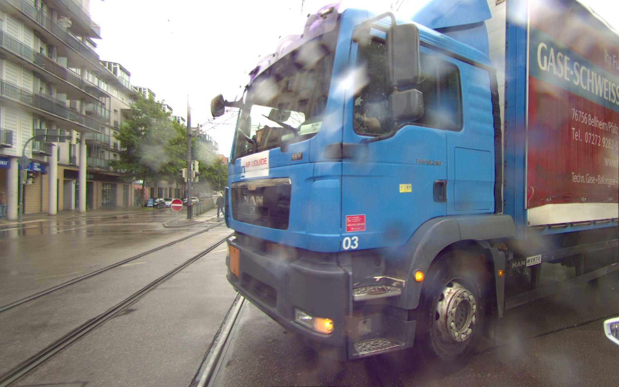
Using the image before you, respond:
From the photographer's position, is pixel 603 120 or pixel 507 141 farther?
pixel 603 120

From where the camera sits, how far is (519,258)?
3.47 meters

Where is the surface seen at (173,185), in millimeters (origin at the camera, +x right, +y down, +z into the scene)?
(-28348, -2078, 65189)

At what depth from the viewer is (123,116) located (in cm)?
4398

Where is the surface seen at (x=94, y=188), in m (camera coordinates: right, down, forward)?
(-24.89, -0.81, 36.32)

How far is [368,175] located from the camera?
2.29 meters

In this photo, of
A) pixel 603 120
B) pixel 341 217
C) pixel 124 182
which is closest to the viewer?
pixel 341 217

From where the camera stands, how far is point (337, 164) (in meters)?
2.19

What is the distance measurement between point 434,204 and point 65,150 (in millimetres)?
38551

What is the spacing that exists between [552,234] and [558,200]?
0.56 m

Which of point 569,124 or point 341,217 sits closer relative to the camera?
point 341,217

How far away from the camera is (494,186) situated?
10.4 ft

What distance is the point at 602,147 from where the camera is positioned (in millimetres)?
4386

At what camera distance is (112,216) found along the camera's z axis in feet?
135

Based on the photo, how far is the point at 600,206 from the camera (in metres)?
4.35

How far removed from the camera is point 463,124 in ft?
9.46

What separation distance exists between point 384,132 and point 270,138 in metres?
1.01

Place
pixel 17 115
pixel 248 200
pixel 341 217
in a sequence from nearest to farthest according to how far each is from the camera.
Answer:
pixel 341 217 → pixel 248 200 → pixel 17 115

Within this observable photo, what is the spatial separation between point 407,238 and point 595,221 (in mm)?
3609

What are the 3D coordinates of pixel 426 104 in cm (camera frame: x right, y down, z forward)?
(84, -64, 233)

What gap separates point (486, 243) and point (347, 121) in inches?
72.2

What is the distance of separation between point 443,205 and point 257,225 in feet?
5.55

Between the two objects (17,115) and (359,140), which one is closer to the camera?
(359,140)
